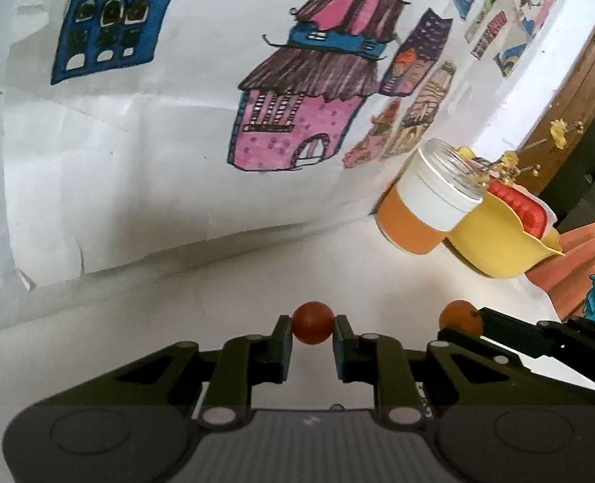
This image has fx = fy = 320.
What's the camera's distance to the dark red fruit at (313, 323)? Somewhere near 15.3 centimetres.
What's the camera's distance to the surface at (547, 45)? Somewhere near 32.5 centimetres.
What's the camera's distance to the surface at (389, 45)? Somewhere near 13.6 centimetres.
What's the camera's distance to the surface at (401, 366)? Somewhere near 8.1 centimetres.
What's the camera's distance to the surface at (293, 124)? Somewhere near 14.9 centimetres.
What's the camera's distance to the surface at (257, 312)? Somewhere near 19.2 centimetres.
